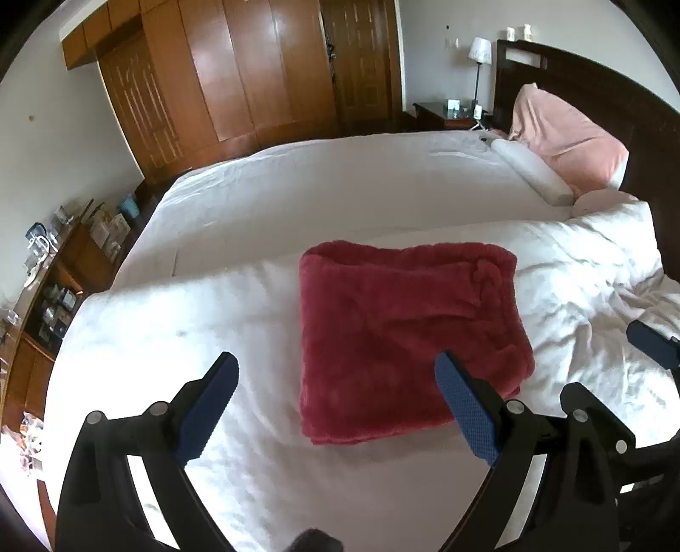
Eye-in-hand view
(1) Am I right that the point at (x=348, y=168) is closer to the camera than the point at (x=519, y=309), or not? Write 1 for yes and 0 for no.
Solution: 0
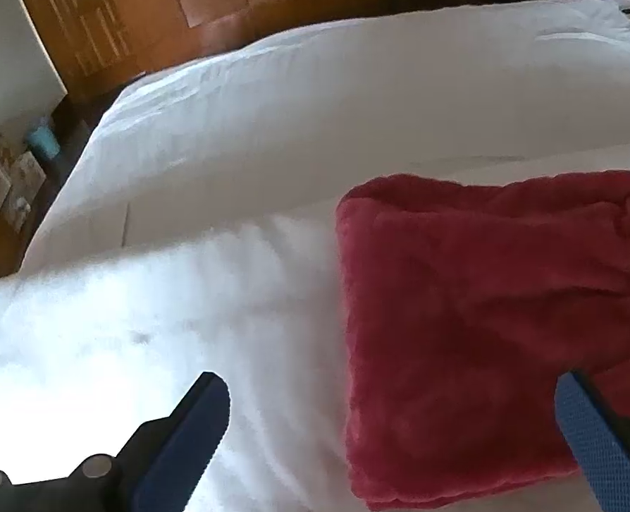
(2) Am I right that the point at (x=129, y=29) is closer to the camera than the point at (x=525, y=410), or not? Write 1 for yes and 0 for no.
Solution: 0
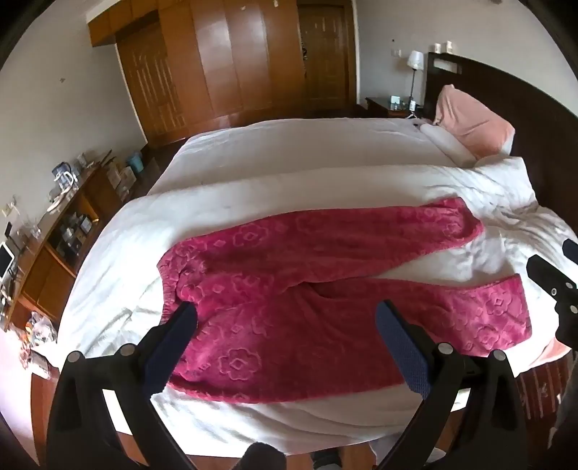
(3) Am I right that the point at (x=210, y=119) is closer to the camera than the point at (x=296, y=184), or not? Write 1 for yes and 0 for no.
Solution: 0
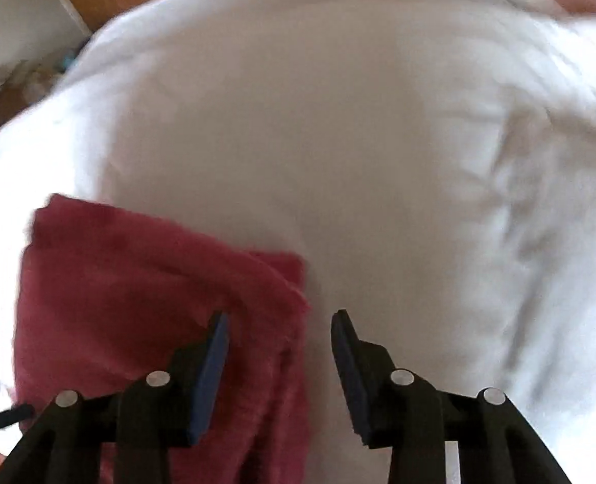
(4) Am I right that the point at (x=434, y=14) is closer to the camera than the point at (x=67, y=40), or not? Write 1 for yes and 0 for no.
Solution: 1
